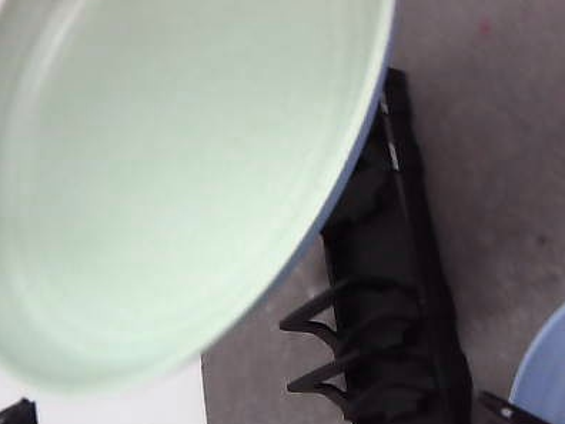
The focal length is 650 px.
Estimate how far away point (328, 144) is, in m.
0.22
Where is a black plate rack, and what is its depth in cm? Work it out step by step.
Position in the image: (395, 377)
Endpoints: (288, 386), (458, 348)
Apparent span = √((458 − 288)² + (386 − 348)²) = 174 px
True span ≈ 12.5 cm
Distance = focal length × true span ÷ apparent span = 650 × 12.5 ÷ 174 = 46.7 cm
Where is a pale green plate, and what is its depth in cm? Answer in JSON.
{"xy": [174, 93], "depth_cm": 27.3}
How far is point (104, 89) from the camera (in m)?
0.29
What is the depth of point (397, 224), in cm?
46.9
